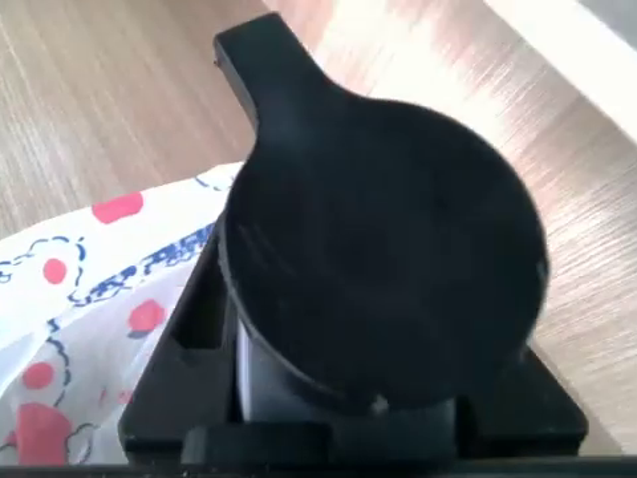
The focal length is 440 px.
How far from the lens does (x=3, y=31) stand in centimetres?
40.5

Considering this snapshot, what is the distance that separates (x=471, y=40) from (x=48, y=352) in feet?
1.480

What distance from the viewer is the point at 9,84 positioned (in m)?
0.376

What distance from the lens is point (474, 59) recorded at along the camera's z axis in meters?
0.434

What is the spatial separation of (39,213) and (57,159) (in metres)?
0.059

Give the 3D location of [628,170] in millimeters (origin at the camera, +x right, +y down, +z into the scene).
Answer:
(246, -55, 366)

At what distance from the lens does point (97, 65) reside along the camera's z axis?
1.430 feet

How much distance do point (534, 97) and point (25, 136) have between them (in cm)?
45.4

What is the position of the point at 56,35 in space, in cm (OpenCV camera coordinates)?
(-28.1, -21.9, 43.4)

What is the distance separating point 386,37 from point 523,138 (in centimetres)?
19.5

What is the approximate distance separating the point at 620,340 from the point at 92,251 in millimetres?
437

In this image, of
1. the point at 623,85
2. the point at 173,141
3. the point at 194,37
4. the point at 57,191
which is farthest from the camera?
the point at 194,37

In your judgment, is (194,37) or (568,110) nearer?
(568,110)

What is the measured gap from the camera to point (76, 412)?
0.853ft

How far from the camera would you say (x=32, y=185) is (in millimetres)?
333

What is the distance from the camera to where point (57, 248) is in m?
0.191

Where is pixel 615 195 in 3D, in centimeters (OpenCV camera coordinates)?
(24.4, -3.6, 37.8)

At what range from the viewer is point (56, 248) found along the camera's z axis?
0.625ft

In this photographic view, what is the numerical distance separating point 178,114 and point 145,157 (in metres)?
0.075

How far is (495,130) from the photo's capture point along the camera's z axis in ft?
1.432

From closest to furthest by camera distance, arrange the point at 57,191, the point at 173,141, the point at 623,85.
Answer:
the point at 623,85 → the point at 57,191 → the point at 173,141

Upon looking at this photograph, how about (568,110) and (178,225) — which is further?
(568,110)
